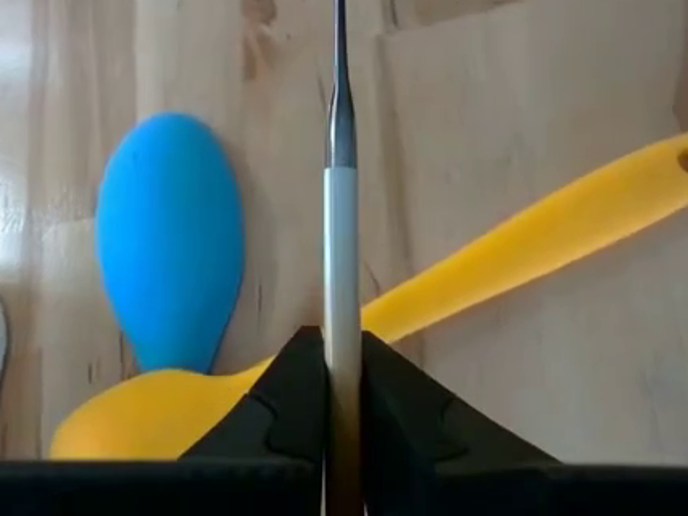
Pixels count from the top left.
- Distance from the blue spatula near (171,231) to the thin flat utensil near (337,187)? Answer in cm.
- 9.1cm
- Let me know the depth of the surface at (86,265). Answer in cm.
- 18.3cm
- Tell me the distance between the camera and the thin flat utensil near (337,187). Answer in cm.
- 8.7cm
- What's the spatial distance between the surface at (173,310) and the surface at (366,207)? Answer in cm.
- 6.7cm
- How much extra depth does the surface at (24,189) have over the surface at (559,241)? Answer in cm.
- 5.9cm
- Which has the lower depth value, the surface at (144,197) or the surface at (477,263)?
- The surface at (477,263)
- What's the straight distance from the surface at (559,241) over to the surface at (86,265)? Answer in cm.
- 15.6cm
